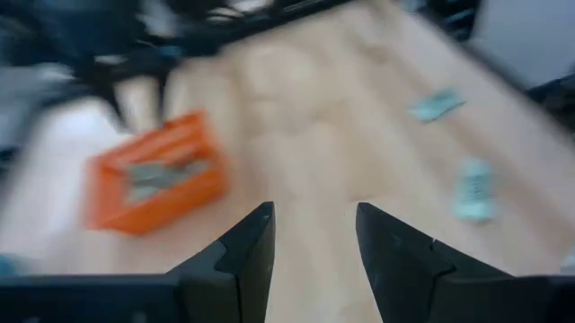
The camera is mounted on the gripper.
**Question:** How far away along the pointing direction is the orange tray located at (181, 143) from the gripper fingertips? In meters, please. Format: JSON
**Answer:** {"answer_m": 0.280}

